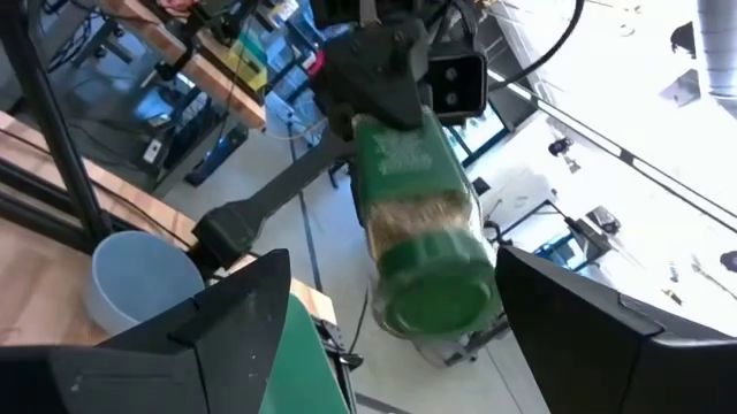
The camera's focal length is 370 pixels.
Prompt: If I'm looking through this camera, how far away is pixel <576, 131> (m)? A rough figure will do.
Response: about 4.3 meters

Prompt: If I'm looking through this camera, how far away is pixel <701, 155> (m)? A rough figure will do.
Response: about 3.0 meters

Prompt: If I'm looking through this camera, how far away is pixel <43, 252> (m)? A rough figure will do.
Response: about 0.5 meters

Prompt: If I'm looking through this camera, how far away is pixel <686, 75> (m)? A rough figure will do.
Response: about 2.8 meters

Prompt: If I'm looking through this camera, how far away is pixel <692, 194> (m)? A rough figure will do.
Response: about 3.2 meters

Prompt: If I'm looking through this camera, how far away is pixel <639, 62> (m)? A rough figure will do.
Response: about 3.2 meters

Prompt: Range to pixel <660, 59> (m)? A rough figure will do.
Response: about 3.0 meters

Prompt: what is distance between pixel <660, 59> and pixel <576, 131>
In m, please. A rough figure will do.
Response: about 1.3 meters

